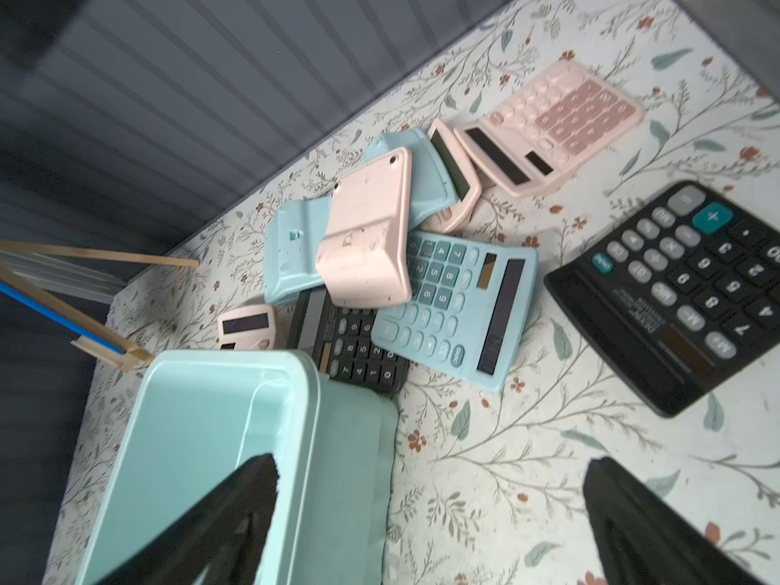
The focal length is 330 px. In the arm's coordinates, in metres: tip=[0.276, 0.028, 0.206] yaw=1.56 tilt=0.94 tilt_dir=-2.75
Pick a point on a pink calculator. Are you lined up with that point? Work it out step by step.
Pink calculator: at (556, 123)
Going straight down, the gripper lands at: (556, 444)
Error right in the picture ≈ 0.038 m
Error up in the picture ≈ 0.271 m
Picture right, in the arm's axes = (cos(yaw), sin(yaw)) = (cos(1.56), sin(1.56)) = (0.011, 1.000)
Picture up, in the arm's axes = (-sin(yaw), cos(yaw)) = (-1.000, 0.011)
Move = error right · picture right + error up · picture up = 0.038 · (0.011, 1.000) + 0.271 · (-1.000, 0.011) = (-0.271, 0.041) m
Goal = tip + move = (0.276, 0.028) + (-0.271, 0.041) = (0.005, 0.069) m
Length of the move = √((-0.271)² + 0.041²) = 0.274 m
Lined up (within 0.02 m)? 0.274 ≥ 0.02, so no
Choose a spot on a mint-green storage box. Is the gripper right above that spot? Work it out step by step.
Mint-green storage box: at (225, 407)
Going straight down, the gripper lands at: (556, 444)
Error right in the picture ≈ -0.321 m
Error up in the picture ≈ 0.028 m
Picture right, in the arm's axes = (cos(yaw), sin(yaw)) = (cos(1.56), sin(1.56)) = (0.011, 1.000)
Picture up, in the arm's axes = (-sin(yaw), cos(yaw)) = (-1.000, 0.011)
Move = error right · picture right + error up · picture up = -0.321 · (0.011, 1.000) + 0.028 · (-1.000, 0.011) = (-0.032, -0.321) m
Goal = tip + move = (0.276, 0.028) + (-0.032, -0.321) = (0.244, -0.293) m
Length of the move = √((-0.032)² + (-0.321)²) = 0.323 m
Lined up (within 0.02 m)? 0.323 ≥ 0.02, so no
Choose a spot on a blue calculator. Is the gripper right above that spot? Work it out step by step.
Blue calculator: at (456, 330)
Going straight down, the gripper lands at: (556, 444)
Error right in the picture ≈ -0.073 m
Error up in the picture ≈ 0.088 m
Picture right, in the arm's axes = (cos(yaw), sin(yaw)) = (cos(1.56), sin(1.56)) = (0.011, 1.000)
Picture up, in the arm's axes = (-sin(yaw), cos(yaw)) = (-1.000, 0.011)
Move = error right · picture right + error up · picture up = -0.073 · (0.011, 1.000) + 0.088 · (-1.000, 0.011) = (-0.089, -0.072) m
Goal = tip + move = (0.276, 0.028) + (-0.089, -0.072) = (0.187, -0.044) m
Length of the move = √((-0.089)² + (-0.072)²) = 0.114 m
Lined up (within 0.02 m)? 0.114 ≥ 0.02, so no
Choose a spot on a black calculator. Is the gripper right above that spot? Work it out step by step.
Black calculator: at (696, 287)
Going straight down, the gripper lands at: (556, 444)
Error right in the picture ≈ 0.110 m
Error up in the picture ≈ 0.098 m
Picture right, in the arm's axes = (cos(yaw), sin(yaw)) = (cos(1.56), sin(1.56)) = (0.011, 1.000)
Picture up, in the arm's axes = (-sin(yaw), cos(yaw)) = (-1.000, 0.011)
Move = error right · picture right + error up · picture up = 0.110 · (0.011, 1.000) + 0.098 · (-1.000, 0.011) = (-0.097, 0.111) m
Goal = tip + move = (0.276, 0.028) + (-0.097, 0.111) = (0.179, 0.139) m
Length of the move = √((-0.097)² + 0.111²) = 0.147 m
Lined up (within 0.02 m)? 0.147 ≥ 0.02, so no
